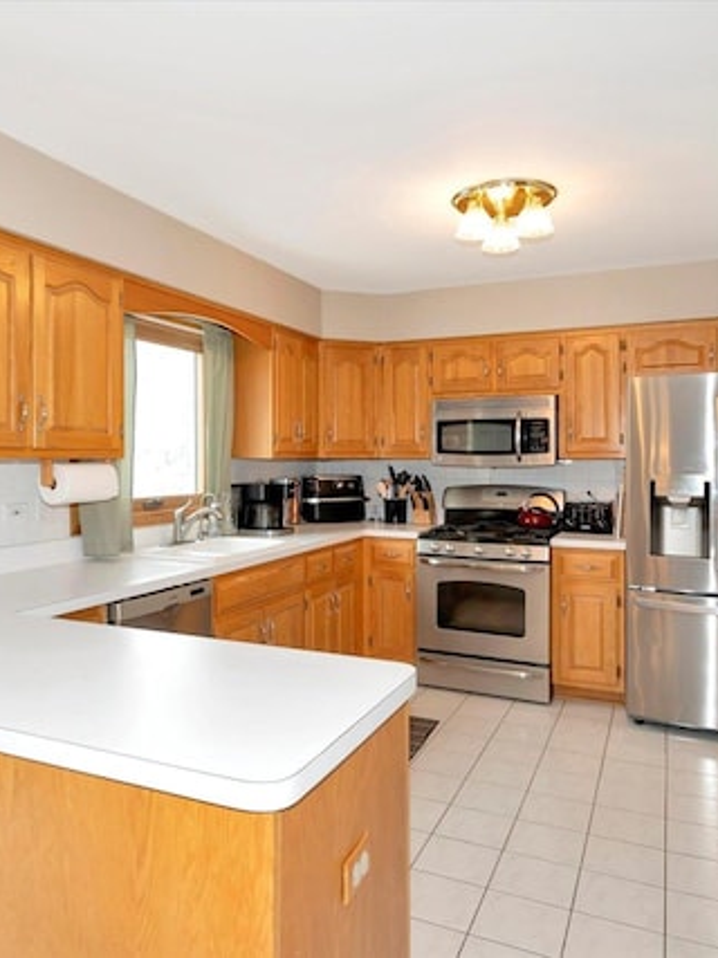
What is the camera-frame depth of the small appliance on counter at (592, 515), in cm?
430.1
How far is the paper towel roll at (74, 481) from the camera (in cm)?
280.7
